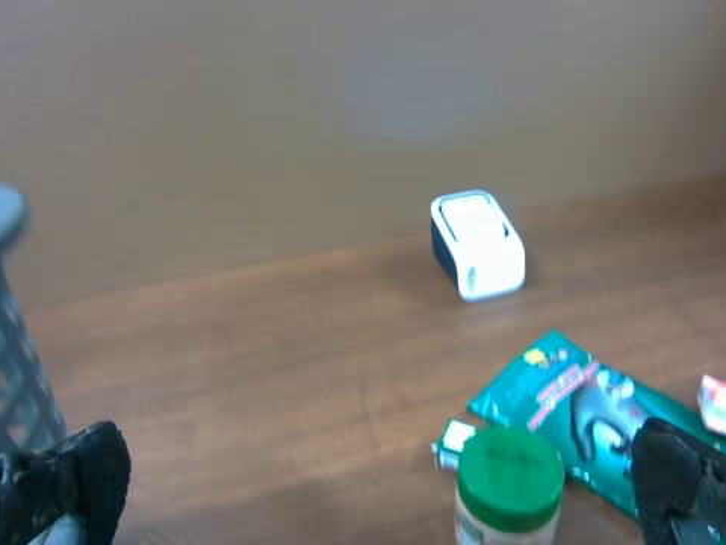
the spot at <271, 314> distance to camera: 61.0 cm.
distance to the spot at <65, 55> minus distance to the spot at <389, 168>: -15.1 cm.
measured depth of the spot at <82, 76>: 54.9 cm.
